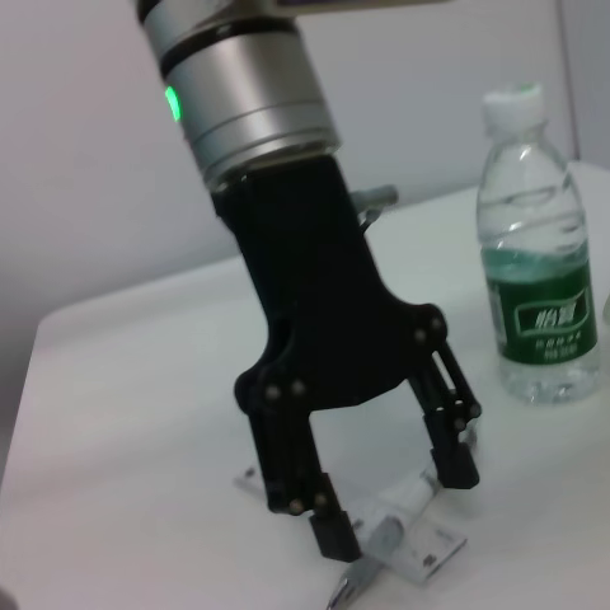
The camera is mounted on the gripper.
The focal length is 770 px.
Is the bottle at (x=539, y=291) too wide for fingers limited to a 30 mm opening?
1. Yes
2. No
1
The bottle at (x=539, y=291) is the target. Which way does the pen at (x=365, y=575) have to move in the image to reach it, right or left?
1. left
2. right
2
In relation to the bottle at (x=539, y=291), is the ruler at (x=420, y=548) right or left in the image?
1. left
2. right
1
